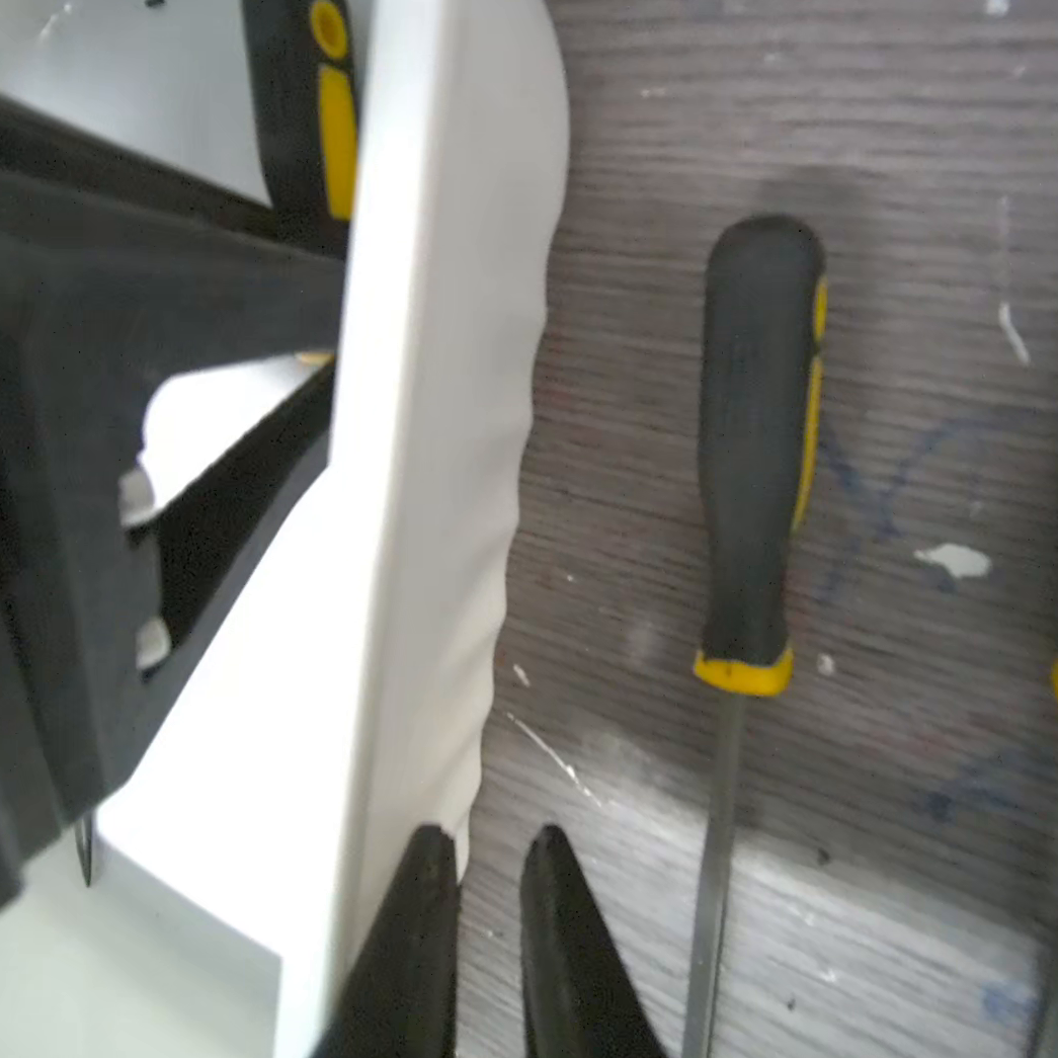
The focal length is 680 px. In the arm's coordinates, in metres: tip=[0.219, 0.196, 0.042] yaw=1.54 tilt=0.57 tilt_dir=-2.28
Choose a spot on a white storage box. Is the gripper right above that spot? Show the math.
White storage box: pixel (229, 951)
Going straight down, the gripper lands at: (579, 754)
Offset right in the picture ≈ -0.088 m
Offset up in the picture ≈ -0.068 m
Picture right, in the arm's axes = (cos(yaw), sin(yaw)) = (cos(1.54), sin(1.54)) = (0.031, 1.000)
Picture up, in the arm's axes = (-sin(yaw), cos(yaw)) = (-1.000, 0.031)
Move = offset right × picture right + offset up × picture up = -0.088 × (0.031, 1.000) + (-0.068) × (-1.000, 0.031) = (0.065, -0.090) m
Goal = tip + move = (0.219, 0.196) + (0.065, -0.090) = (0.284, 0.106) m
Distance to move = √(0.065² + (-0.090)²) = 0.111 m
Lined up (within 0.02 m)? 0.111 ≥ 0.02, so no
